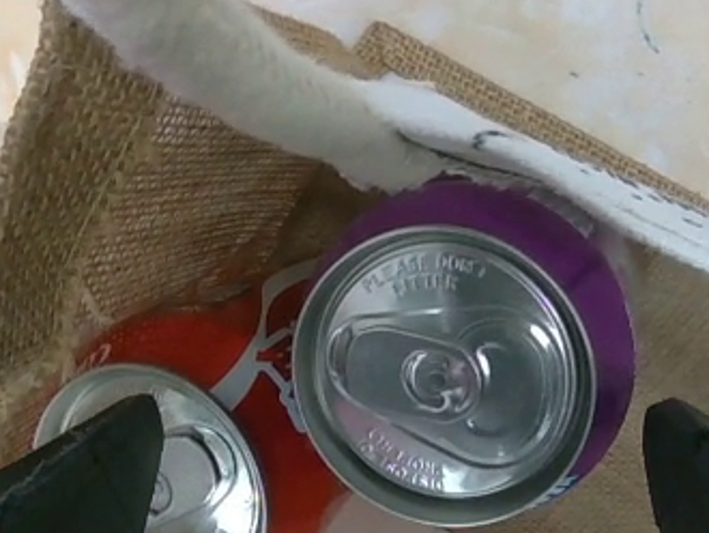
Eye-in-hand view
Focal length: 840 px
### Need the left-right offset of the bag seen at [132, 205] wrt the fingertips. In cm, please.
I'd say 4.8cm to the left.

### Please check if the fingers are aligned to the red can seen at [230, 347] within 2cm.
No.

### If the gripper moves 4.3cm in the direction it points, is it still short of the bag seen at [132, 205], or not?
No.

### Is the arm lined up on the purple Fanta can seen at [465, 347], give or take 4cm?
Yes.

